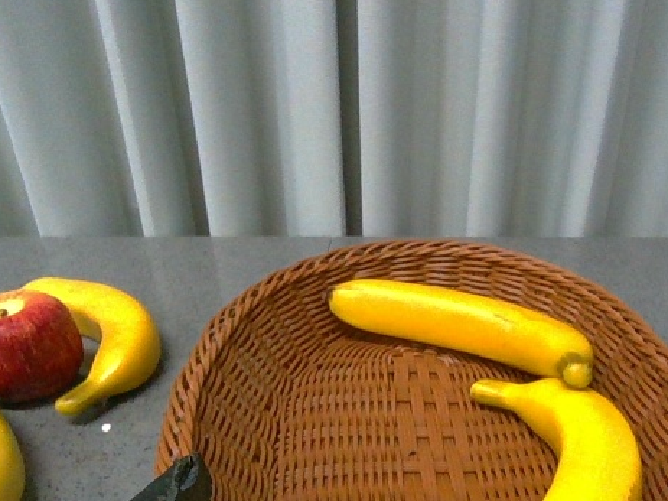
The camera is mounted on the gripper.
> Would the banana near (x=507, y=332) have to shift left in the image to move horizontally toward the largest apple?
yes
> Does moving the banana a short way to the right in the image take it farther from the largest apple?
yes
